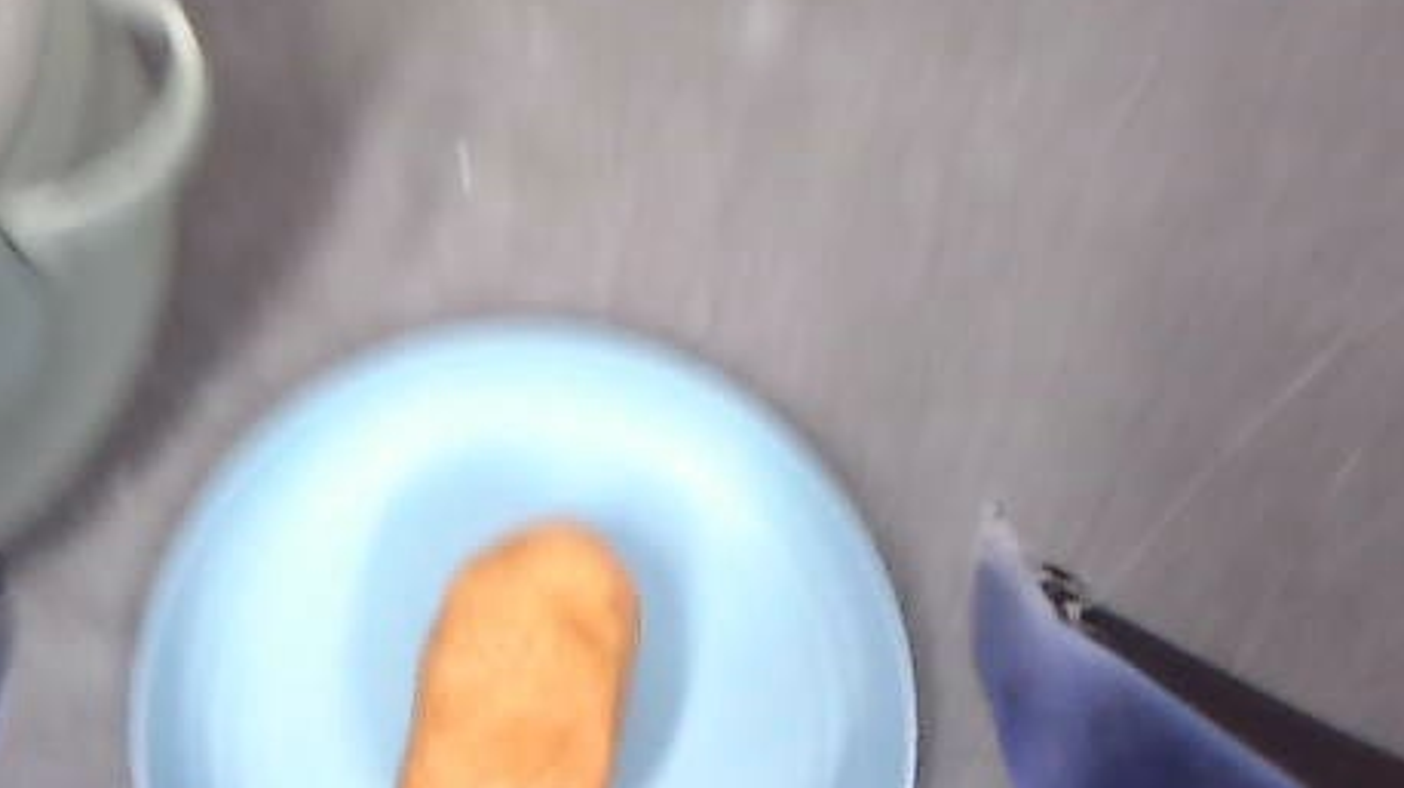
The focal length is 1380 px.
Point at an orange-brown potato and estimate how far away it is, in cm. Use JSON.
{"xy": [522, 679], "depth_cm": 32.5}
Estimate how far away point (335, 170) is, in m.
0.455
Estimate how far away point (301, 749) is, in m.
0.371
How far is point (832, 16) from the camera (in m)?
0.474
